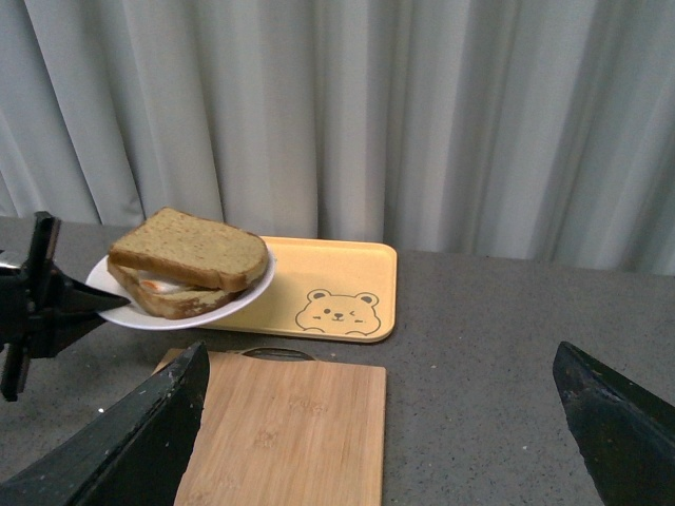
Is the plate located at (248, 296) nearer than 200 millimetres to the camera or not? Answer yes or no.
no

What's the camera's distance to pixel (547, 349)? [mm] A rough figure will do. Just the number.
489

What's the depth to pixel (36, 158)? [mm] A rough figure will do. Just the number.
696

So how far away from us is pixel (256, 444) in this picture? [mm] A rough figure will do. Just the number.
361

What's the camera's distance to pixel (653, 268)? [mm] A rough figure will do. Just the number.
648

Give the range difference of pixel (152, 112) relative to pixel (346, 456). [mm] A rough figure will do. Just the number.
258

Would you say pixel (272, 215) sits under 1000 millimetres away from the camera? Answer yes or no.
yes

